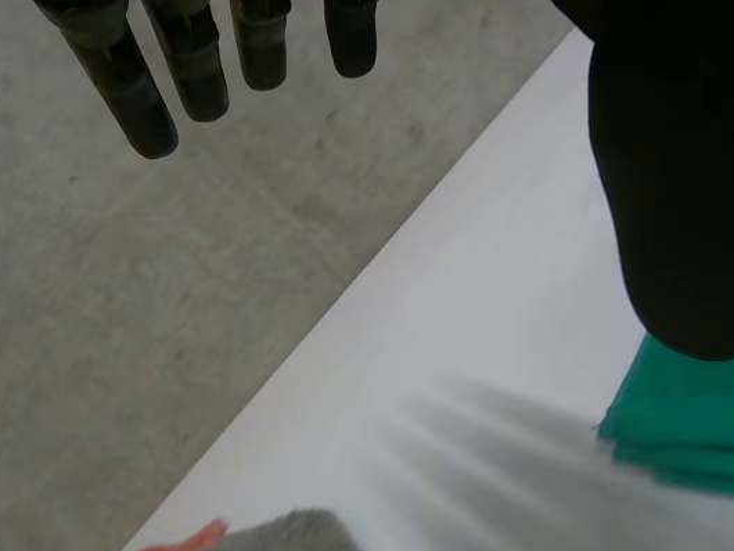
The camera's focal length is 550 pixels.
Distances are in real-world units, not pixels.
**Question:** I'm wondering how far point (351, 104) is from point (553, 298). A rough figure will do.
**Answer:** About 46 cm apart.

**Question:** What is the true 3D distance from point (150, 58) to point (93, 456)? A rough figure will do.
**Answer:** It comes to 45 cm.

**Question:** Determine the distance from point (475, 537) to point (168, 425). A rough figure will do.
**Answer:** Around 48 cm.

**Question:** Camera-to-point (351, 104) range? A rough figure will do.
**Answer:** It's roughly 71 cm from the lens.

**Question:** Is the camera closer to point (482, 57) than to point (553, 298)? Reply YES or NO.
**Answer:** NO.

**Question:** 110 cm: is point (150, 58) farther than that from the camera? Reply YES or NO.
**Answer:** NO.

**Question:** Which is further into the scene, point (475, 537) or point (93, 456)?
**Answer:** That would be point (93, 456).

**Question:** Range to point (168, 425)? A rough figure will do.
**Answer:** 63 cm or so.

